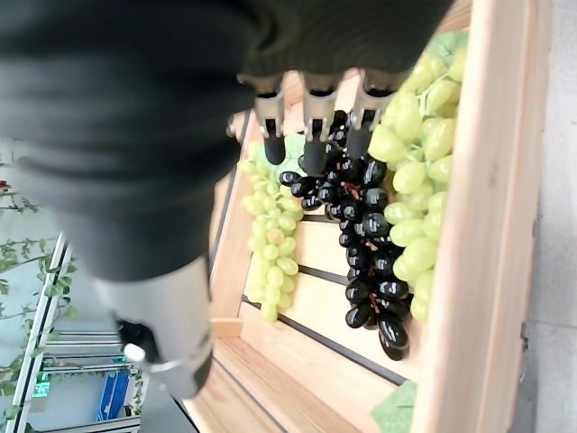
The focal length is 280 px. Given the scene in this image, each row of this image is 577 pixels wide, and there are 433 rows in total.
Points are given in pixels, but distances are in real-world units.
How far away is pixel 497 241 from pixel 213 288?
13.42 inches

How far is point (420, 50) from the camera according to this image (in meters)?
0.070

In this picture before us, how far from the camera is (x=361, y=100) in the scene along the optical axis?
0.118m

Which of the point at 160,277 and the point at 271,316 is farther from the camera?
the point at 271,316

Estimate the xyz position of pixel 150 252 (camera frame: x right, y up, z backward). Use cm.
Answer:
(-2.7, -0.5, -6.2)

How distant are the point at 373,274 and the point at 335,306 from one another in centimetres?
7.3

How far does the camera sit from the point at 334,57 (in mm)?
66

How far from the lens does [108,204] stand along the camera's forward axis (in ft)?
0.174

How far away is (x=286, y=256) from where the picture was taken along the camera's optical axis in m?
0.337

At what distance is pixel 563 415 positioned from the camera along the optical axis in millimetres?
149

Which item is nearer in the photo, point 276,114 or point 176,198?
point 176,198

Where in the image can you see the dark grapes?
(370, 262)

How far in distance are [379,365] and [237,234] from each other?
0.244 metres

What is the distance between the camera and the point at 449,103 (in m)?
0.191

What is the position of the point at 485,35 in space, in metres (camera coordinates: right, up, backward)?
(0.093, 0.085, -0.124)

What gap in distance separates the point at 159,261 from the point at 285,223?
0.279 m

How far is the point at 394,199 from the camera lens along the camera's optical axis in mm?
232

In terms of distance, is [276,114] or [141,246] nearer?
[141,246]
